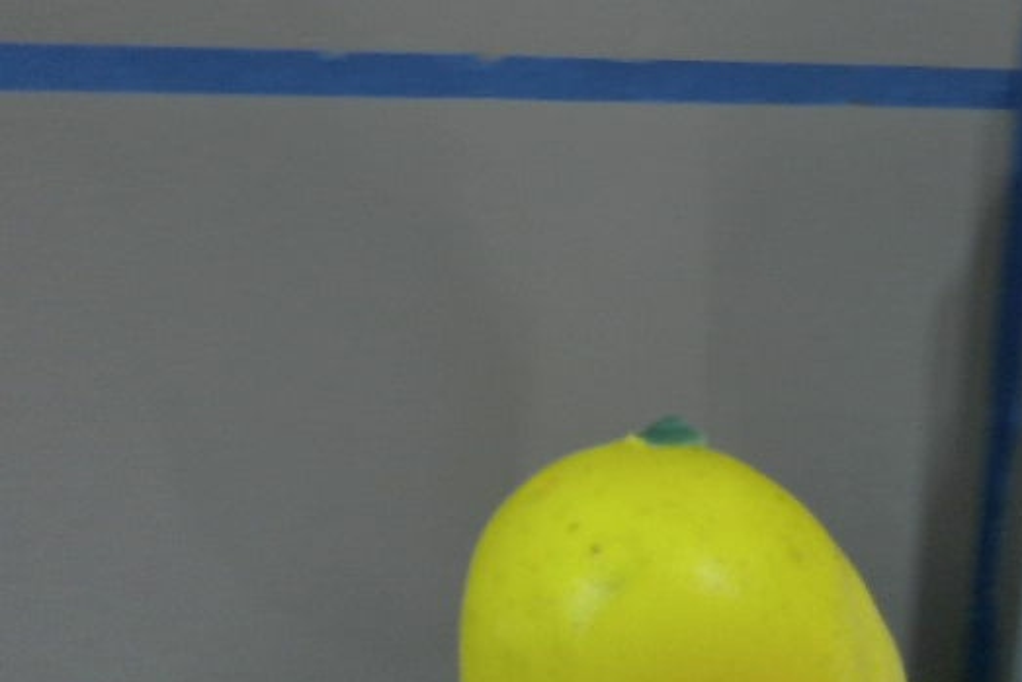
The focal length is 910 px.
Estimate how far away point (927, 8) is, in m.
0.231
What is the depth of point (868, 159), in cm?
23.6
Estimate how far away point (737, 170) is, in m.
0.231
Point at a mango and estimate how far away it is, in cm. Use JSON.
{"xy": [675, 585], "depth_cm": 11.7}
